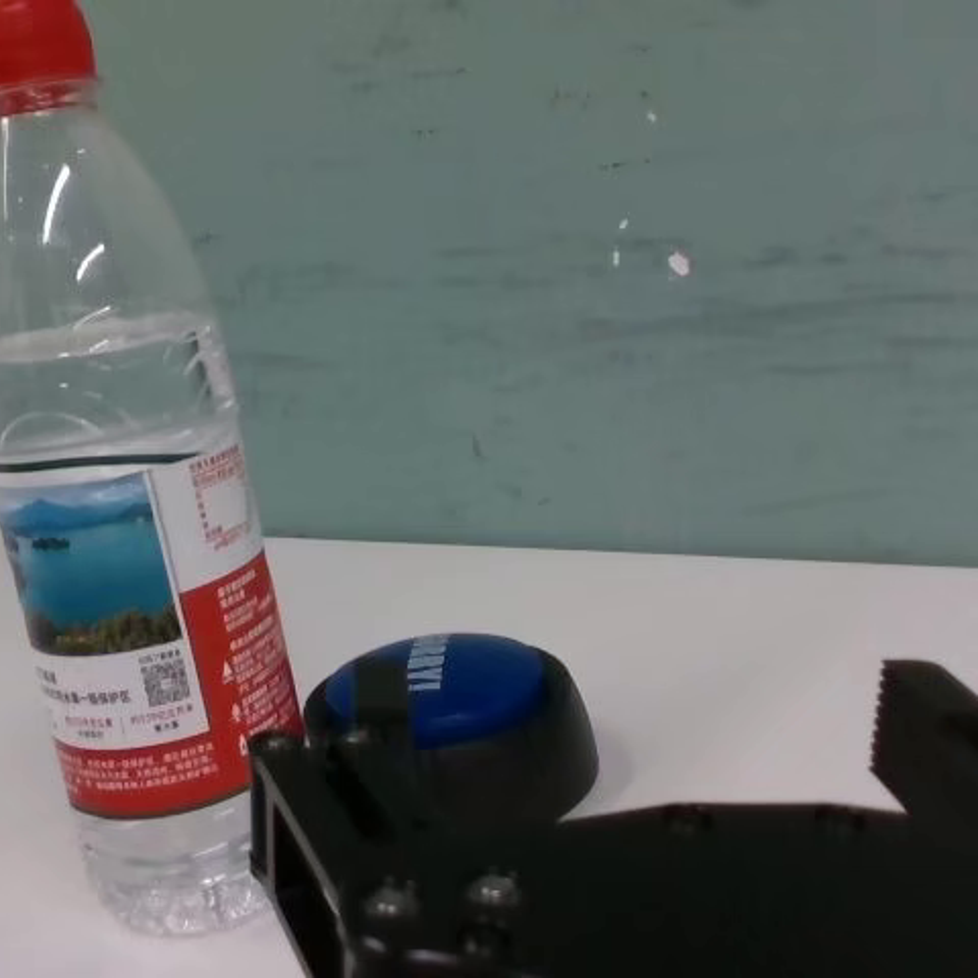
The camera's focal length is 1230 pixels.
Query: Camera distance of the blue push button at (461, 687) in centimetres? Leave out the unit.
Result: 33.5
